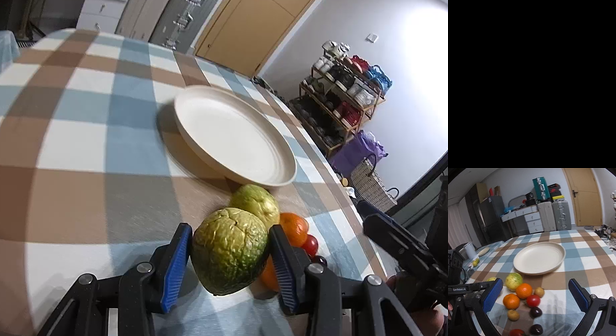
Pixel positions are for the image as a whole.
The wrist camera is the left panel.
Input: Give me the width of the wrinkled green-yellow citrus @ [230, 255], please. Report lengths in inches. Return JSON.
Output: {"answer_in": 1.6}
Input: What's the range from the camera to the red tomato @ [310, 244], in inches? Return JSON.
Output: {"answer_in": 6.9}
Input: Distance from camera: which is greater, the empty cream plate @ [231, 137] or the wrinkled green-yellow citrus @ [230, 255]? Return JSON.
Output: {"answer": "empty cream plate"}
